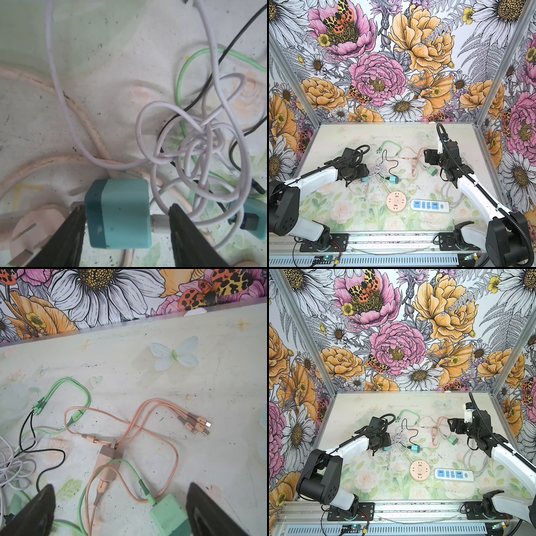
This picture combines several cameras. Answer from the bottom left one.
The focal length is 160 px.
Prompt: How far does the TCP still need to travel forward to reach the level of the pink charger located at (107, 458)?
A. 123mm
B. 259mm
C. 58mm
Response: A

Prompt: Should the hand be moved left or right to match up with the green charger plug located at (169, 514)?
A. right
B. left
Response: A

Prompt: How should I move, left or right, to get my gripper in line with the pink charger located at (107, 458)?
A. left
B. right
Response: A

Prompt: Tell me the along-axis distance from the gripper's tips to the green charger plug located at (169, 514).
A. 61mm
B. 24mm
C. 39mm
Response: A

